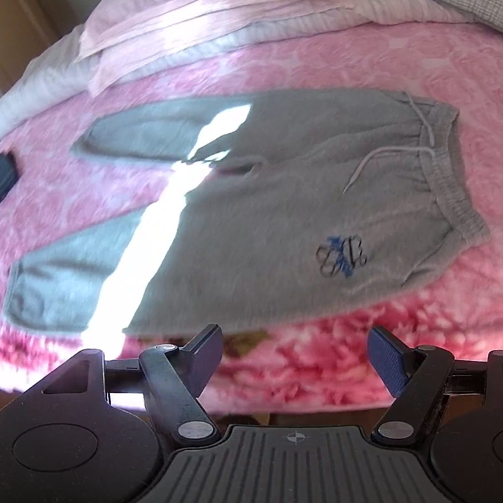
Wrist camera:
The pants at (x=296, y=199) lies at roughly 48.9 centimeters from the camera.
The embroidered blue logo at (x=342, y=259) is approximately 5.8 centimeters in width.
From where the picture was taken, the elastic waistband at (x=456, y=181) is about 47.1 centimeters away.
